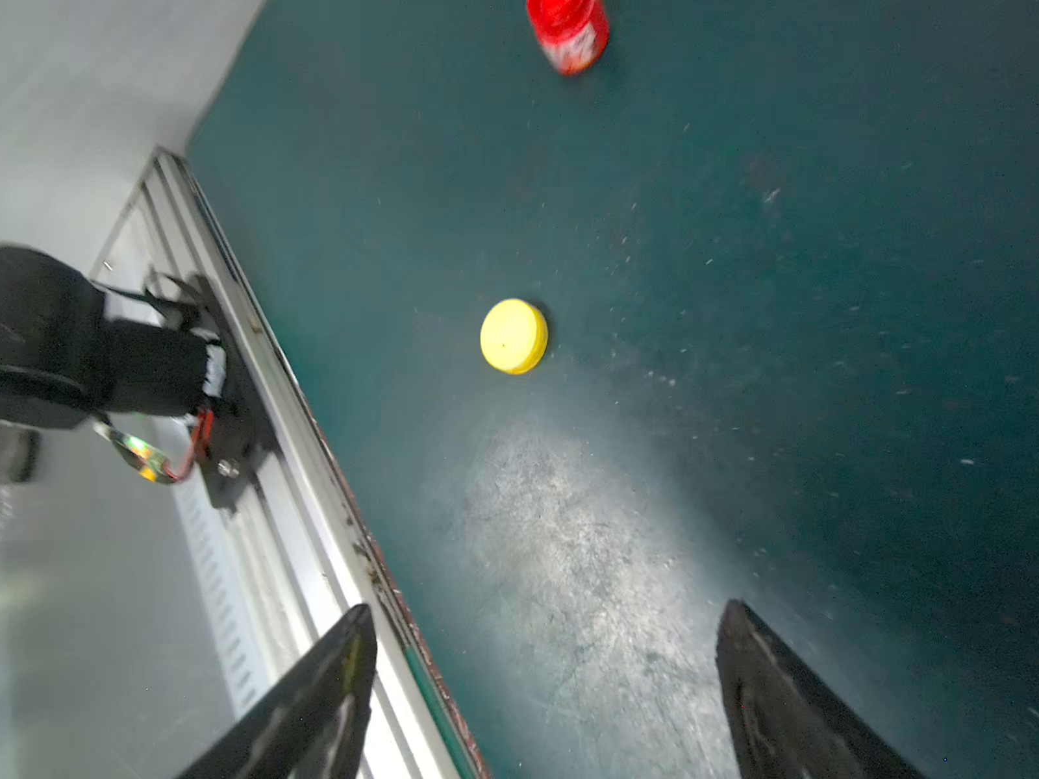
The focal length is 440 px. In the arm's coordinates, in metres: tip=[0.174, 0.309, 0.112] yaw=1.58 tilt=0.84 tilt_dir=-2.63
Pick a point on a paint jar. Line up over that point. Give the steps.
Paint jar: pixel (585, 25)
Where the gripper would land: (653, 569)
Gap right in the image ≈ -0.013 m
Gap up in the image ≈ 0.237 m
Image right, in the arm's axes = (cos(yaw), sin(yaw)) = (cos(1.58), sin(1.58)) = (-0.009, 1.000)
Image up, in the arm's axes = (-sin(yaw), cos(yaw)) = (-1.000, -0.009)
Move = gap right × image right + gap up × image up = -0.013 × (-0.009, 1.000) + 0.237 × (-1.000, -0.009) = (-0.237, -0.015) m
New position = tip + move = (0.174, 0.309) + (-0.237, -0.015) = (-0.063, 0.294) m
Length of the move = √((-0.237)² + (-0.015)²) = 0.237 m
Already lined up (within 0.02 m)? 0.237 ≥ 0.02, so no
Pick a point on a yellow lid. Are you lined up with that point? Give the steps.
Yellow lid: pixel (515, 328)
Where the gripper would land: (653, 569)
Gap right in the image ≈ -0.058 m
Gap up in the image ≈ 0.102 m
Image right, in the arm's axes = (cos(yaw), sin(yaw)) = (cos(1.58), sin(1.58)) = (-0.009, 1.000)
Image up, in the arm's axes = (-sin(yaw), cos(yaw)) = (-1.000, -0.009)
Move = gap right × image right + gap up × image up = -0.058 × (-0.009, 1.000) + 0.102 × (-1.000, -0.009) = (-0.101, -0.059) m
New position = tip + move = (0.174, 0.309) + (-0.101, -0.059) = (0.073, 0.250) m
Length of the move = √((-0.101)² + (-0.059)²) = 0.117 m
Lined up (within 0.02 m)? 0.117 ≥ 0.02, so no
